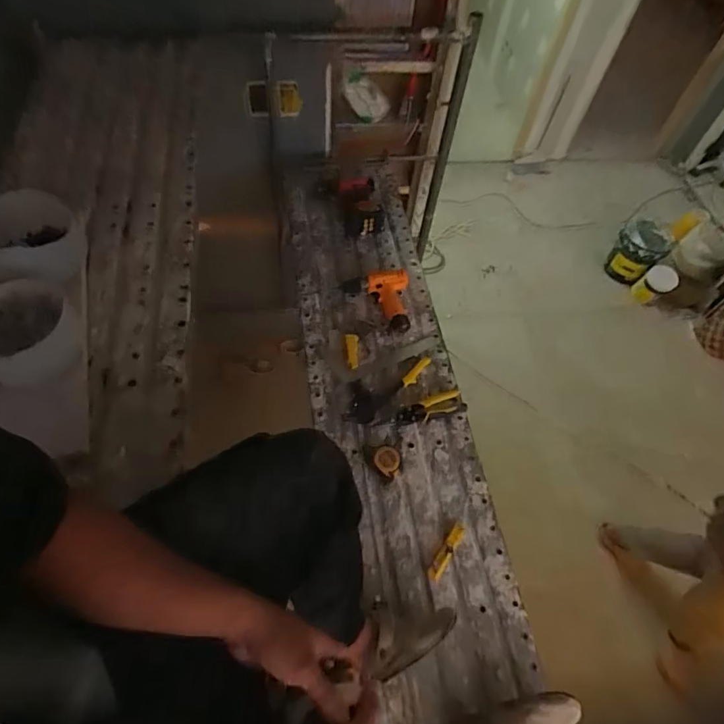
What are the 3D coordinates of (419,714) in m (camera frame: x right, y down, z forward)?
(0.101, 0.622, 0.878)

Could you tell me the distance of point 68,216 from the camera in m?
0.83

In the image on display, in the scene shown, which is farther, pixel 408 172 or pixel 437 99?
pixel 408 172

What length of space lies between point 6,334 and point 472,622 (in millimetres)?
978

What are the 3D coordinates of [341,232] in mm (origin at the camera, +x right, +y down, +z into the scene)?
(-65, -409, 1531)

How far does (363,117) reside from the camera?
176.7 centimetres

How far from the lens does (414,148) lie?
5.596 ft

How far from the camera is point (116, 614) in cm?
42.6

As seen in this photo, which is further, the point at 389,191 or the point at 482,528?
the point at 389,191

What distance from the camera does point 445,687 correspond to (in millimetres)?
914

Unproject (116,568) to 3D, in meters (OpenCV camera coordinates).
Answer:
(-0.215, 0.181, 0.428)

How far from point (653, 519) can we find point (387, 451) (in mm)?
1977

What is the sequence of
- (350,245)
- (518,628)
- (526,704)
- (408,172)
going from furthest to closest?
1. (408,172)
2. (350,245)
3. (518,628)
4. (526,704)

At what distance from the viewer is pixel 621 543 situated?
7.114 ft

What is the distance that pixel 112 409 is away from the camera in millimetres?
726

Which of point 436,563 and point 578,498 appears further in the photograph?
point 578,498

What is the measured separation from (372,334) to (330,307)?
146mm

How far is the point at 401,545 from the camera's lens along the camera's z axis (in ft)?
3.42

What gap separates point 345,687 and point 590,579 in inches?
97.23

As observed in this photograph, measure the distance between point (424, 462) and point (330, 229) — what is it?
0.79 m

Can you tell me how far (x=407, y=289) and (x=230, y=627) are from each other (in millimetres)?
1060

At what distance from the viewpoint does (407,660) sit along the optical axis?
2.786 ft

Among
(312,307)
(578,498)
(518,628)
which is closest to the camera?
(518,628)
